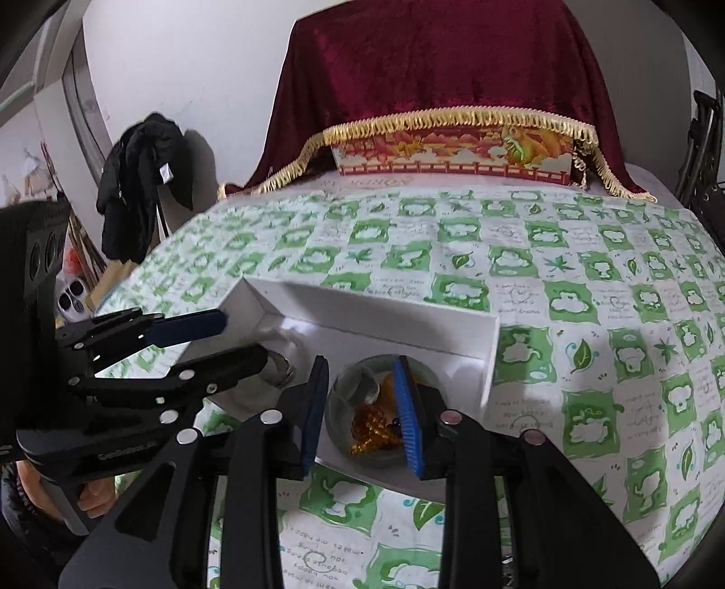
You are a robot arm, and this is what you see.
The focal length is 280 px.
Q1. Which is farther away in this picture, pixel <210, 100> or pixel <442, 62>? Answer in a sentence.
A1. Comparing how far pixel <210, 100> and pixel <442, 62> are from the camera, the farther is pixel <210, 100>.

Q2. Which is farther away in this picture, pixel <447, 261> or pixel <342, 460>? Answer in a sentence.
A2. Comparing how far pixel <447, 261> and pixel <342, 460> are from the camera, the farther is pixel <447, 261>.

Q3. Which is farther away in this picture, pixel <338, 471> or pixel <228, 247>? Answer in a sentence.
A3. Comparing how far pixel <338, 471> and pixel <228, 247> are from the camera, the farther is pixel <228, 247>.

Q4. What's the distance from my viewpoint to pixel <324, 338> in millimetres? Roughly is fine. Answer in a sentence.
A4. Pixel <324, 338> appears at a camera distance of 200 mm.

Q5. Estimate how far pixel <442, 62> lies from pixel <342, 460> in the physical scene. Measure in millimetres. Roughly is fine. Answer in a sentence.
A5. As the crow flies, pixel <342, 460> to pixel <442, 62> is 442 mm.

